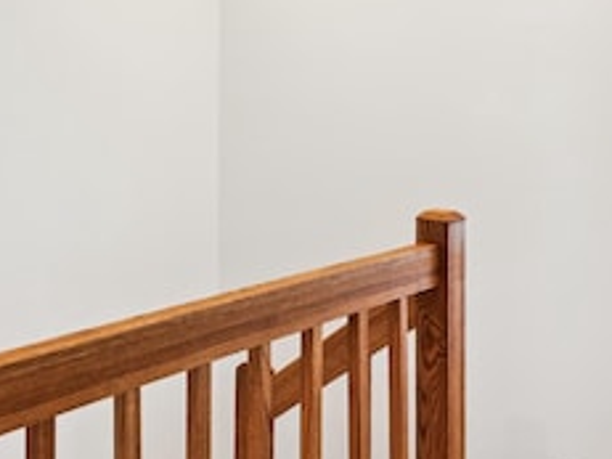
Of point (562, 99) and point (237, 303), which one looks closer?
point (237, 303)

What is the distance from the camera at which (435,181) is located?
2.89m

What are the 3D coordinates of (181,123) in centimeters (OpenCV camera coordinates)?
(-50, -42, 326)

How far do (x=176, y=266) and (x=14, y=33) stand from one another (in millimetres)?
1156

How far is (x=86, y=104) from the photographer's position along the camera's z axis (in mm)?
2861

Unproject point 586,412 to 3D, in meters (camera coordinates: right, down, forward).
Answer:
(0.77, 0.51, 2.68)

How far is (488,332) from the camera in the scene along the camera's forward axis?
2.85 metres

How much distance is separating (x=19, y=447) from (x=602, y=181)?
1.95 metres

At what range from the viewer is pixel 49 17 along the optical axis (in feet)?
8.81

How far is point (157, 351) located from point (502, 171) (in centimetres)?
180

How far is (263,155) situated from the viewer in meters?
3.31

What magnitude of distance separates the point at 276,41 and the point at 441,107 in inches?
28.2

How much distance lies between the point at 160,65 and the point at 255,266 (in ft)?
2.91

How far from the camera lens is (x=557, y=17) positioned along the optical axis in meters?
2.58

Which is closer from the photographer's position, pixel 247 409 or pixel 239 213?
pixel 247 409

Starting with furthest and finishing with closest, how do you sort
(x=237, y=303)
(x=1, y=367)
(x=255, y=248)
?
(x=255, y=248)
(x=237, y=303)
(x=1, y=367)

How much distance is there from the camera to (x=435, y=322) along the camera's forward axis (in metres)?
1.75

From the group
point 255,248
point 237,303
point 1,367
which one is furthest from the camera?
point 255,248

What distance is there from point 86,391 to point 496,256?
192cm

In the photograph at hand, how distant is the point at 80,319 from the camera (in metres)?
2.94

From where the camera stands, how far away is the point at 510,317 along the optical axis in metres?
2.80

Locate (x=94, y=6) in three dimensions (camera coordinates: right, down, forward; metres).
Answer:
(-0.75, -0.79, 2.84)
